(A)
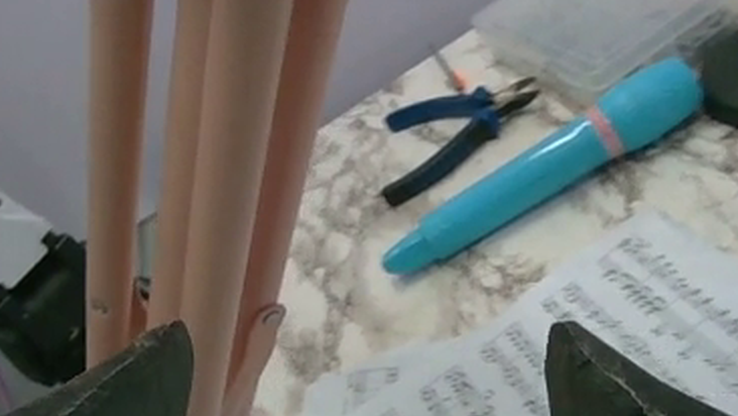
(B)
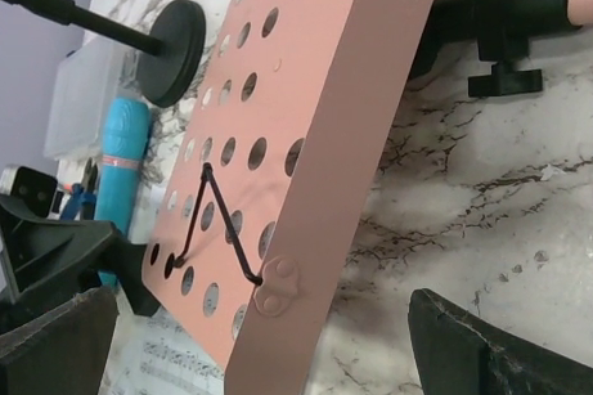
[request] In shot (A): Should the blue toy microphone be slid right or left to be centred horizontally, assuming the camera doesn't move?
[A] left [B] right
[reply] A
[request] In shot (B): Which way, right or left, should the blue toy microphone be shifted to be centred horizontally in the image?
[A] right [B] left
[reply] A
